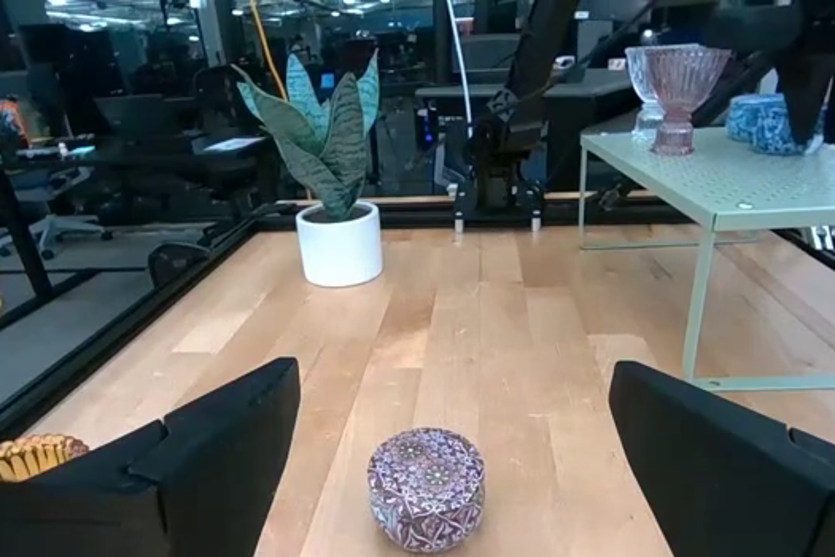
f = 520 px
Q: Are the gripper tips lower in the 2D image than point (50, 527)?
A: no
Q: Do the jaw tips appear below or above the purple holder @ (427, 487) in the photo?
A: above
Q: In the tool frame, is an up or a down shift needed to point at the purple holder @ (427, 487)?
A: down
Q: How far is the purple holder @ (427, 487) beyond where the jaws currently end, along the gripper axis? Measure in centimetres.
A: 11.7 cm
